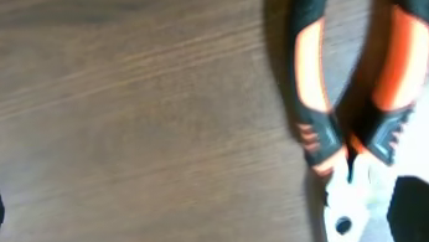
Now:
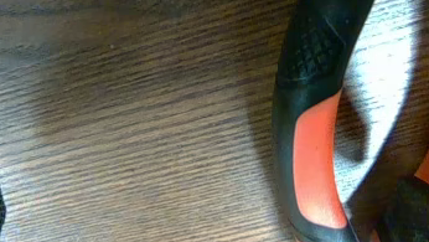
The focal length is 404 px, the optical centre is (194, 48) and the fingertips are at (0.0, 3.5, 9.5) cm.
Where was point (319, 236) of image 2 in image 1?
[313, 117]
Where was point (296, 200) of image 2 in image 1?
[298, 93]
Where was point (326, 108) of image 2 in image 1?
[316, 27]
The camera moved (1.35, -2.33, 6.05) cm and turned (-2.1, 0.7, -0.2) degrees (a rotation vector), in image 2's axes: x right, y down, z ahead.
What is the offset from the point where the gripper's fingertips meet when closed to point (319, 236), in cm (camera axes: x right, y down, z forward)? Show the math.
Match in image 1: (313, 117)
Lens distortion: small
With the camera's turn undone = (313, 117) rotated by (2.1, -0.7, 0.2) degrees = (307, 102)
Disparity in y = 102 - 236 = -134 px
Pixels from centre = 102 - 48 = 54 px
Depth = (focal length * move down - pixels from centre * move ahead) / disparity = (404 * (-2.33) - 54 * 6.05) / (-134) = (-941.32 - 326.7) / (-134) = -1268.02 / (-134) = 9.5 cm
Right of the camera = (x - centre x) * depth / focal length = (319 - 194) * 9.5 / 404 = 2.9 cm
Down from the camera = (y - centre y) * depth / focal length = (236 - 48) * 9.5 / 404 = 4.4 cm
Offset = (right, down, depth) - fingertips = (2.9, 4.4, 9.5) - (0.0, 3.5, 9.5) = (2.9, 0.9, 0.0) cm
Between the fingers? maybe
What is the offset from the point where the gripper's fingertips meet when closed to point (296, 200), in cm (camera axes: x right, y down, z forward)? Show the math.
Match in image 1: (298, 93)
Lens distortion: small
With the camera's turn undone = (298, 93) rotated by (2.1, -0.7, 0.2) degrees = (292, 78)
Disparity in y = 78 - 200 = -122 px
Pixels from centre = 78 - 48 = 30 px
Depth = (focal length * move down - pixels from centre * move ahead) / disparity = (404 * (-2.33) - 30 * 6.05) / (-122) = (-941.32 - 181.5) / (-122) = -1122.82 / (-122) = 9.2 cm
Right of the camera = (x - centre x) * depth / focal length = (296 - 194) * 9.2 / 404 = 2.3 cm
Down from the camera = (y - centre y) * depth / focal length = (200 - 48) * 9.2 / 404 = 3.5 cm
Offset = (right, down, depth) - fingertips = (2.3, 3.5, 9.2) - (0.0, 3.5, 9.5) = (2.3, 0.0, -0.3) cm
Between the fingers? maybe
